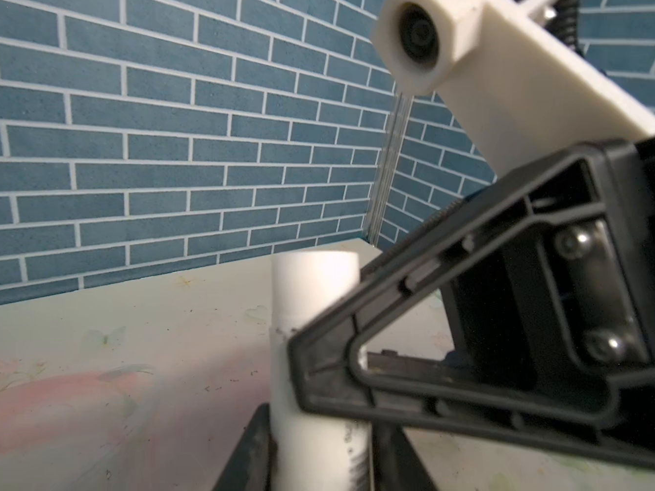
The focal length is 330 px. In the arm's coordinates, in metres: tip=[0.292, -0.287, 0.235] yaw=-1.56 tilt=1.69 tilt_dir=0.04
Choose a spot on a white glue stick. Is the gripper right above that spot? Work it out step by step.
White glue stick: pixel (321, 459)
Spot straight below the gripper: (317, 415)
Error right in the image ≈ -0.001 m
Error up in the image ≈ -0.018 m
Image right, in the arm's axes = (cos(yaw), sin(yaw)) = (cos(-1.56), sin(-1.56)) = (0.011, -1.000)
Image up, in the arm's axes = (-sin(yaw), cos(yaw)) = (1.000, 0.011)
Move = error right × image right + error up × image up = -0.001 × (0.011, -1.000) + (-0.018) × (1.000, 0.011) = (-0.018, 0.001) m
New position = tip + move = (0.292, -0.287) + (-0.018, 0.001) = (0.274, -0.286) m
Length of the move = √((-0.018)² + 0.001²) = 0.018 m
Lined up (within 0.02 m)? 0.018 < 0.02, so yes
